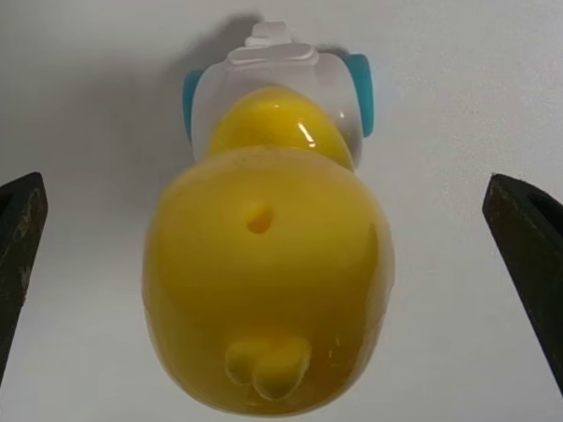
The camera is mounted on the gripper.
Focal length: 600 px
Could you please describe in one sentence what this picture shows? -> A shiny, rounded yellow plastic toy with white and teal parts is on a plain whitish surface, with a dark gripper finger at each side of the view.
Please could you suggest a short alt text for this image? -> Yellow toy between gripper fingers
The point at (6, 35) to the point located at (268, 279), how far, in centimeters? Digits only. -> 15.8
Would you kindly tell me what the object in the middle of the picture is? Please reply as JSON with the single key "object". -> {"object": "glossy yellow plastic toy with white and teal parts"}
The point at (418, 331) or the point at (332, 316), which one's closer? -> point at (332, 316)
